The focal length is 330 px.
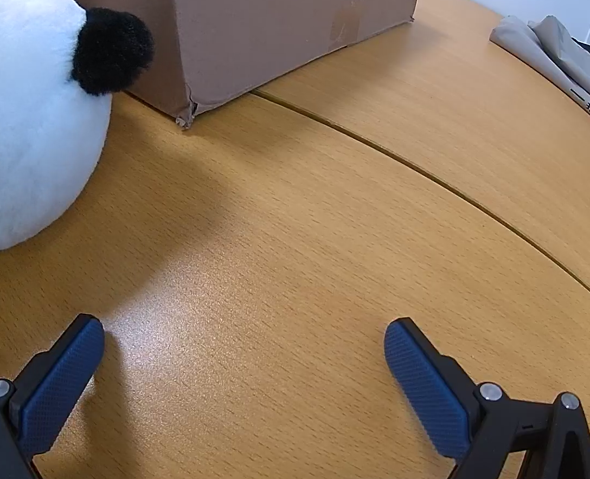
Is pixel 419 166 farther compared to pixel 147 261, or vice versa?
pixel 419 166

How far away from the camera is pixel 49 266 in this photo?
114mm

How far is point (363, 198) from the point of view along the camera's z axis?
15.6 cm

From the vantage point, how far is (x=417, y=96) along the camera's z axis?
22.2 centimetres

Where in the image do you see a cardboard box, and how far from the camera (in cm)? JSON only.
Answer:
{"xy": [268, 28], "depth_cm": 16.4}

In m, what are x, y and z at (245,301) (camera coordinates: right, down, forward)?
(-0.018, 0.023, 0.120)

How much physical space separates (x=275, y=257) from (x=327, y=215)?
32mm

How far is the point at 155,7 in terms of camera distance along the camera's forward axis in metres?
0.113

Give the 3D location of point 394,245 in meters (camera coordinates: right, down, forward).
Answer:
(0.044, 0.003, 0.143)

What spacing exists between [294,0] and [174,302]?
0.179 m

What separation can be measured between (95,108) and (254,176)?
0.079m

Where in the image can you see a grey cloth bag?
(576,73)

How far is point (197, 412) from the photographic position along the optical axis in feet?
0.314

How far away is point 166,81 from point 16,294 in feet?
0.426

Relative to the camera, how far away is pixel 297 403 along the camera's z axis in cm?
10.2

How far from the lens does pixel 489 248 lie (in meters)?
0.150

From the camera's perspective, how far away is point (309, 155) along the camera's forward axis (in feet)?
0.552

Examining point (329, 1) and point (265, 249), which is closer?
point (265, 249)

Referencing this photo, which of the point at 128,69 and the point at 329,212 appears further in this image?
the point at 329,212
